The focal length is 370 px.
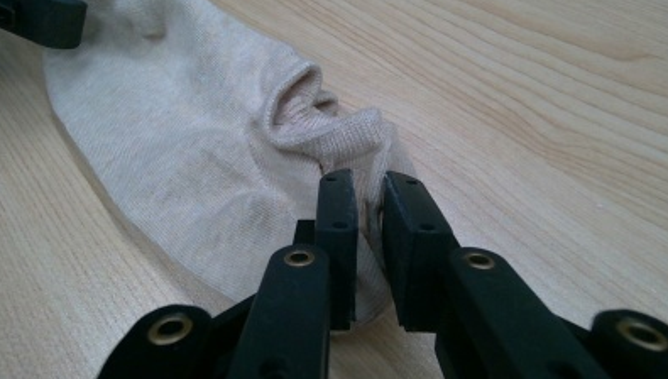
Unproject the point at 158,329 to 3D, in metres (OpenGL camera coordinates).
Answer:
(-0.027, -0.021, -0.056)

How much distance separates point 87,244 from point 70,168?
0.037 metres

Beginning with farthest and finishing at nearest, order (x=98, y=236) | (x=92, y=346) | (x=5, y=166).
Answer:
(x=5, y=166), (x=98, y=236), (x=92, y=346)

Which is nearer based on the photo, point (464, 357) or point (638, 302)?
point (464, 357)

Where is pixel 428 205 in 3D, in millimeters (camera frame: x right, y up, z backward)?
(21, -4, -83)

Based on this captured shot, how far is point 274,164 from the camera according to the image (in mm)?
114

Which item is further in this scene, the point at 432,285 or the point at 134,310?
the point at 134,310

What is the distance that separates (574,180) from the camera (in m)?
0.127

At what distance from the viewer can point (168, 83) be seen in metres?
0.155

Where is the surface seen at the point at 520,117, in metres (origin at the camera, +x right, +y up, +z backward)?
(0.074, 0.028, -0.144)

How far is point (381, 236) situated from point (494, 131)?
76mm

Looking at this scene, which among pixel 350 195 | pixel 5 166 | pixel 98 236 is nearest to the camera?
pixel 350 195

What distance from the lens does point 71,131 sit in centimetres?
14.8

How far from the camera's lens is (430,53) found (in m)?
0.169

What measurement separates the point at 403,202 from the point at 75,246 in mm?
114

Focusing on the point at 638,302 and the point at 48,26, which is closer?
the point at 638,302

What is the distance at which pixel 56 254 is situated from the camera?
4.91 inches

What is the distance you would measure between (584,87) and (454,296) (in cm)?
13.5

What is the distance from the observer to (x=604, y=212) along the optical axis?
4.72 inches

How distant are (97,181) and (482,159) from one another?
0.465ft

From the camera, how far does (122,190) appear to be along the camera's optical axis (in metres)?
0.121

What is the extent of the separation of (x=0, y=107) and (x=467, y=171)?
20.5 cm

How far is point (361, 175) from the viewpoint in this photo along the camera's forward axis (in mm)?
110
